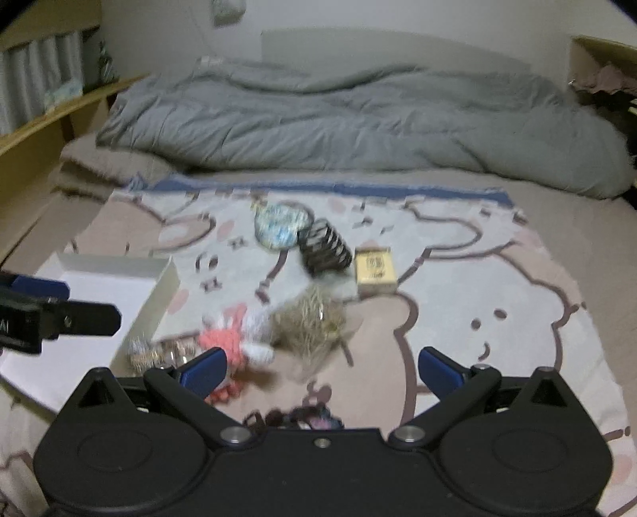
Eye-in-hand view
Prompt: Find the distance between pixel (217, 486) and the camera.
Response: The range from the camera to pixel (217, 486) is 0.040 m.

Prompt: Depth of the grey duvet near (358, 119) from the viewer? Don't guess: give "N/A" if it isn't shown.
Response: In this image, the depth of the grey duvet near (358, 119) is roughly 0.715 m.

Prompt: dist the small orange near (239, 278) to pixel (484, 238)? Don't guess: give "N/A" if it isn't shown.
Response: N/A

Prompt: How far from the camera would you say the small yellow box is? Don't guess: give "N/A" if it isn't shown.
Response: From the lens, the small yellow box is about 0.390 m away.

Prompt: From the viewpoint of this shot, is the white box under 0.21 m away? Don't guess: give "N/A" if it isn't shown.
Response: No.

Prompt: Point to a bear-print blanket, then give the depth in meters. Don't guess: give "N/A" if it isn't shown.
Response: (497, 302), 0.358 m

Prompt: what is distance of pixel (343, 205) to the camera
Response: Along the camera's viewing axis, pixel (343, 205) is 0.539 m out.

